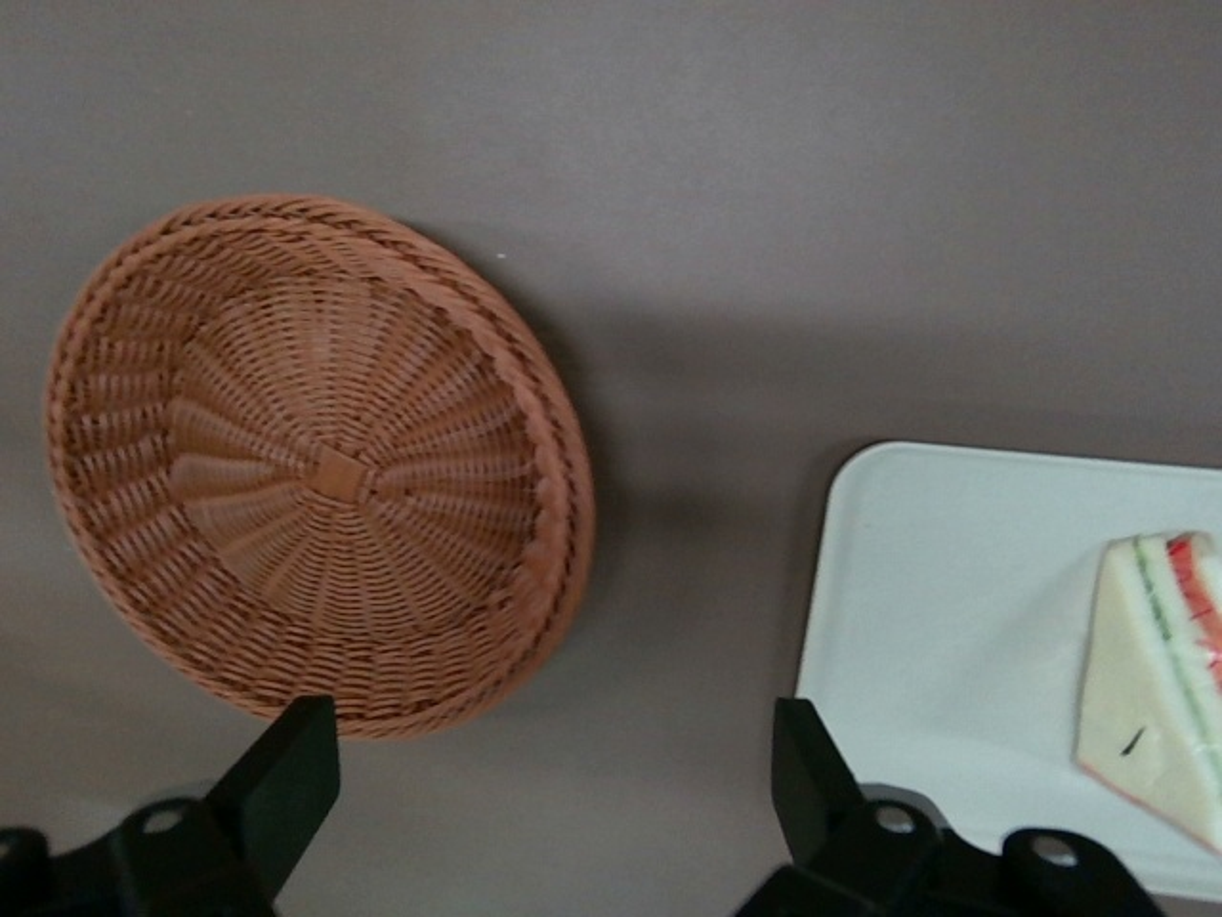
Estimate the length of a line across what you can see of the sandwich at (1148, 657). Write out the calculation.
Actual size: about 14.0 cm
Edge pixels: (1148, 535), (1148, 809)
Size in pixels = 809 - 535 = 274 px
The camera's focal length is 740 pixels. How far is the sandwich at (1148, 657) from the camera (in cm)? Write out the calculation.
Distance from the camera = focal length * actual size / size in pixels = 740 * 14.0 / 274 = 37.8 cm
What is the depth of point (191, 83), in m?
0.37
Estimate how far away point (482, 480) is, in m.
0.41
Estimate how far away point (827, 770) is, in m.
0.12
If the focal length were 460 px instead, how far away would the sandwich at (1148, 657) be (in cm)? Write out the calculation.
Distance from the camera = focal length * actual size / size in pixels = 460 * 14.0 / 274 = 23.5 cm
